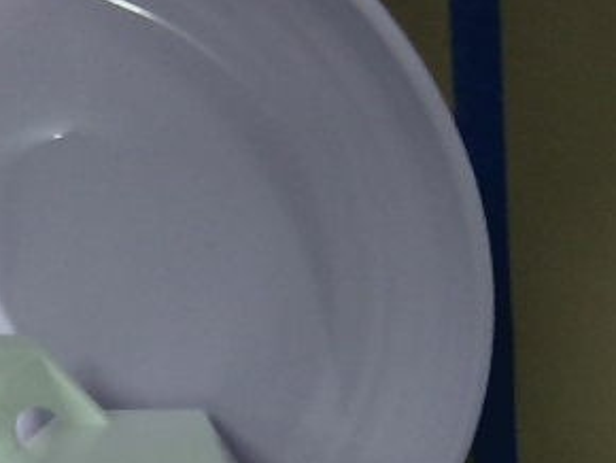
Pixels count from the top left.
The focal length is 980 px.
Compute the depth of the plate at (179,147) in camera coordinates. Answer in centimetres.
About 20.8 centimetres.
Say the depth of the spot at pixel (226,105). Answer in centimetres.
About 20.4 centimetres.
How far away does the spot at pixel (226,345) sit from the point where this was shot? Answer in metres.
About 0.222 metres.
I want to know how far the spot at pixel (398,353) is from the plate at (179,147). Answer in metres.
About 0.064 metres.
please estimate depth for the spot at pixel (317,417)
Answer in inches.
About 8.8 inches.
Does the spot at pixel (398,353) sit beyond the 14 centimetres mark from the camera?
Yep.
